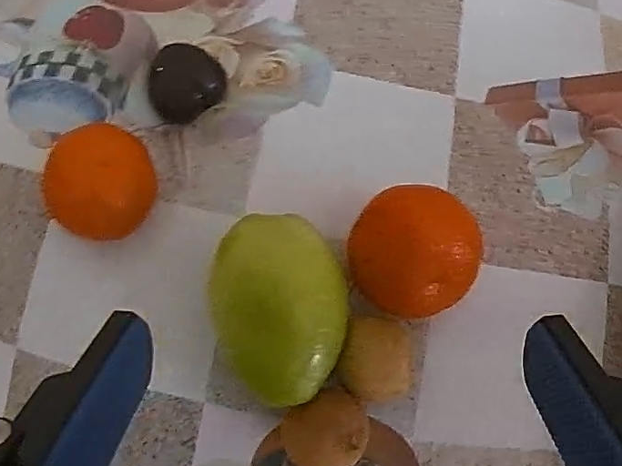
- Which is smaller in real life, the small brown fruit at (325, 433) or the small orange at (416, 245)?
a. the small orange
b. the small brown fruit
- b
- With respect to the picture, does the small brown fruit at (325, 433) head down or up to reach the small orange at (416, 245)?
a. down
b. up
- b
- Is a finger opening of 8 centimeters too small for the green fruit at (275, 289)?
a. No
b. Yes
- a
